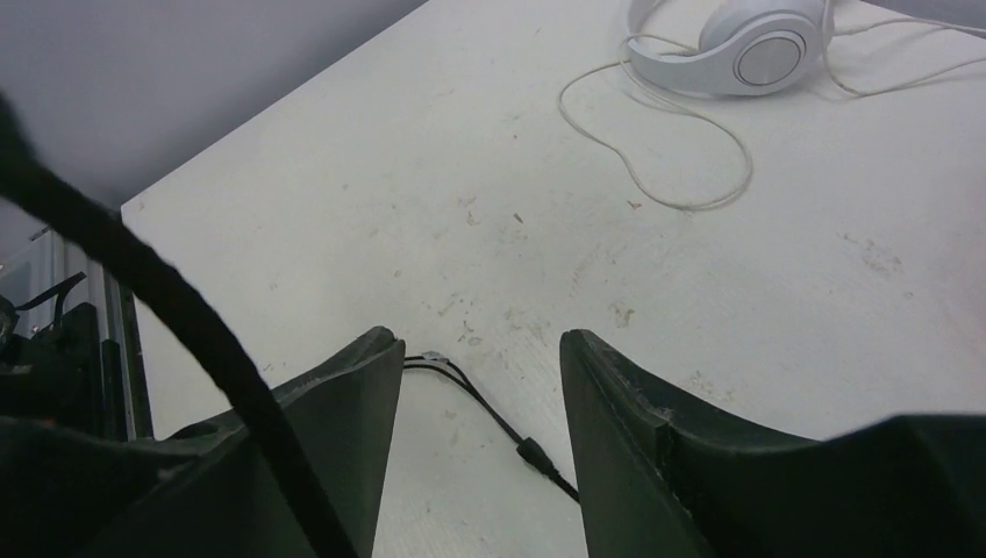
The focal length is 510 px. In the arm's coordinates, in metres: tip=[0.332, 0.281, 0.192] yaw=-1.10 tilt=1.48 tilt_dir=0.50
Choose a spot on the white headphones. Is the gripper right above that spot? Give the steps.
White headphones: pixel (765, 37)
Where the gripper would land: (575, 482)
Gap right in the image ≈ 0.175 m
Gap up in the image ≈ 0.278 m
Image right, in the arm's axes = (cos(yaw), sin(yaw)) = (cos(-1.10), sin(-1.10)) = (0.454, -0.891)
Image up, in the arm's axes = (-sin(yaw), cos(yaw)) = (0.891, 0.454)
Move = gap right * image right + gap up * image up = 0.175 * (0.454, -0.891) + 0.278 * (0.891, 0.454) = (0.327, -0.030) m
Goal = tip + move = (0.332, 0.281) + (0.327, -0.030) = (0.659, 0.251) m
Distance to move = sqrt(0.327^2 + (-0.030)^2) = 0.328 m
Lined up (within 0.02 m)? 0.328 >= 0.02, so no
